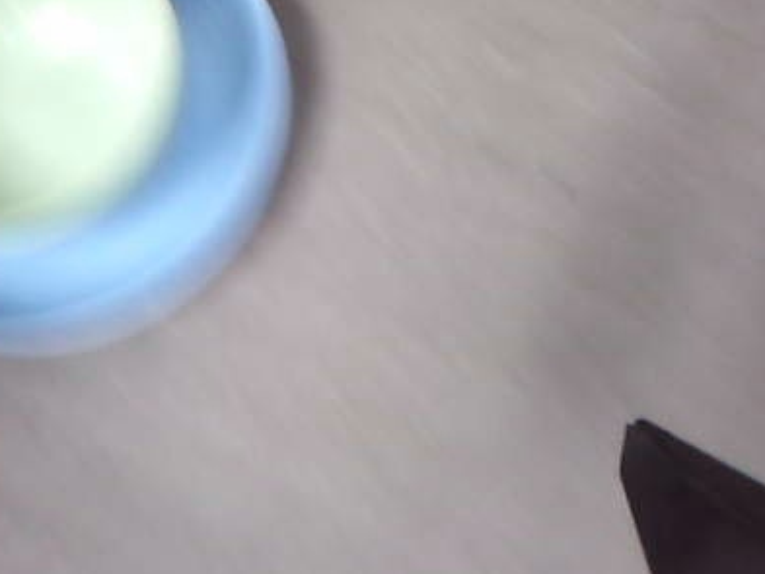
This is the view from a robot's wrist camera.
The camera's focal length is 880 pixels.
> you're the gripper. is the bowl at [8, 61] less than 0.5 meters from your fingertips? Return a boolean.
True
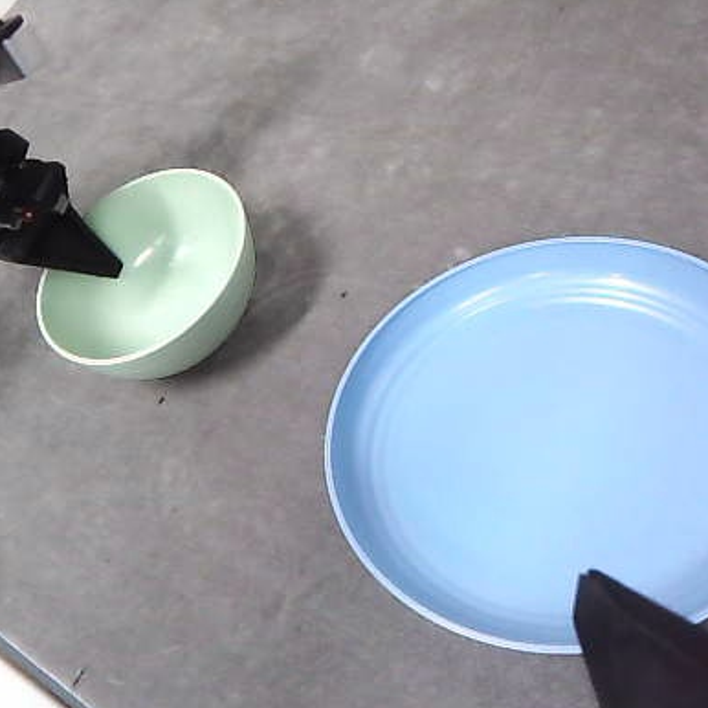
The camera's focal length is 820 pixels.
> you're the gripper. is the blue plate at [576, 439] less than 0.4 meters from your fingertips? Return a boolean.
True
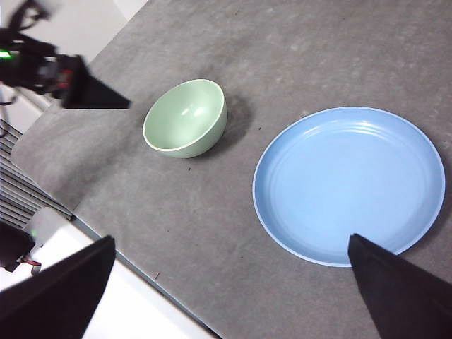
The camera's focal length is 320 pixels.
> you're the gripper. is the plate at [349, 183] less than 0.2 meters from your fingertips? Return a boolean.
False
